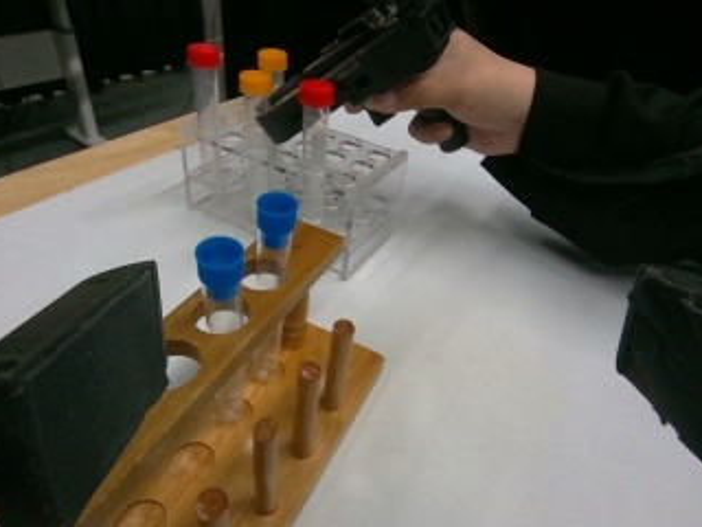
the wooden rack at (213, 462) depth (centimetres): 21
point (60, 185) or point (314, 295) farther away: point (60, 185)
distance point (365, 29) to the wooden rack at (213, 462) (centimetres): 29
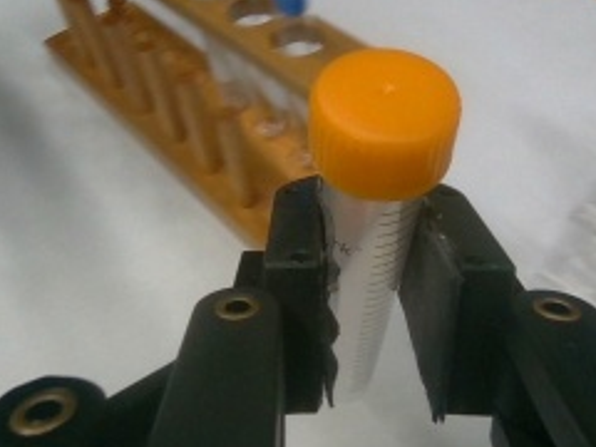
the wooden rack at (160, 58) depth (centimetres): 24
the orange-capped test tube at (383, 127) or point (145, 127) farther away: point (145, 127)
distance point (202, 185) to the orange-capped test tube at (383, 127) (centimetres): 22
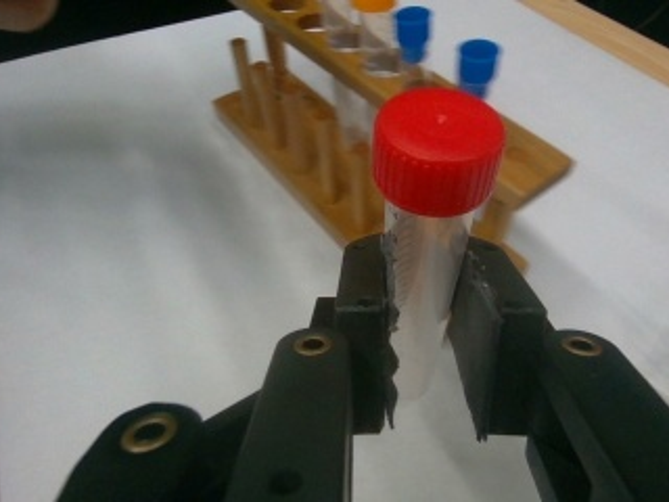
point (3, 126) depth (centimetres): 36
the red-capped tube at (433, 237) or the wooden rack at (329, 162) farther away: wooden rack
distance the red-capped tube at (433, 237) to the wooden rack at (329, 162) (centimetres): 19
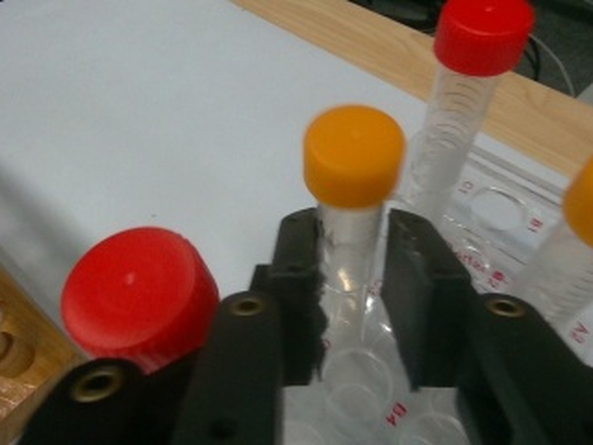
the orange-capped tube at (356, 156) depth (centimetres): 7
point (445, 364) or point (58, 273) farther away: point (58, 273)
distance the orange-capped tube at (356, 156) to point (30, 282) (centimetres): 21
